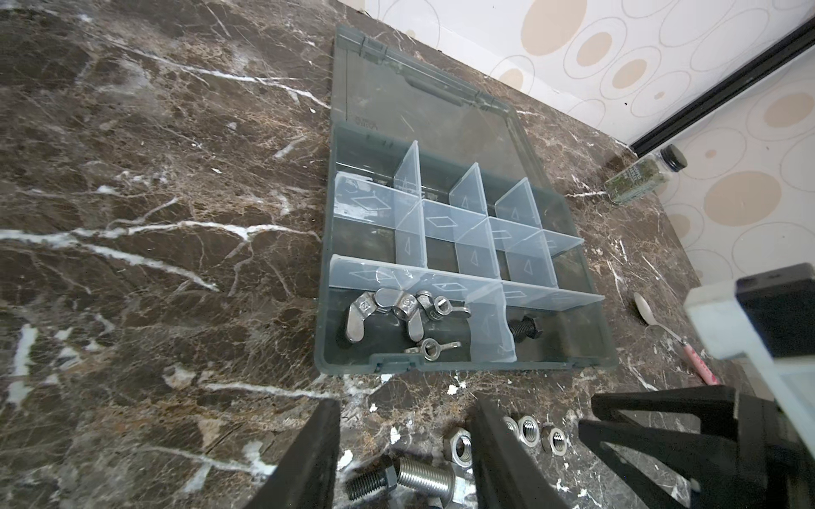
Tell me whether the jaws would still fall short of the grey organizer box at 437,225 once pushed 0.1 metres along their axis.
yes

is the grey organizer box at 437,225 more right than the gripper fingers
yes

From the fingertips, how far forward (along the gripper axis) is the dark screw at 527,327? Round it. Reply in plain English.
Only counting the approach direction, the dark screw at 527,327 is forward of the fingertip plane by 17 centimetres.

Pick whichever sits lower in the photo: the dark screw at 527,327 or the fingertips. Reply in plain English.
The fingertips are lower in the photo.

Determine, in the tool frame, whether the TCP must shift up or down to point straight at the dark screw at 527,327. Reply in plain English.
To aim directly at the dark screw at 527,327, the end effector must shift, in its own frame, down.

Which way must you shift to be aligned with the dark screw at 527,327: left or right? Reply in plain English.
The lateral correction needed for the dark screw at 527,327 is to the right.

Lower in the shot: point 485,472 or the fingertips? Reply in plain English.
In the shot, point 485,472 appears lower than the fingertips.

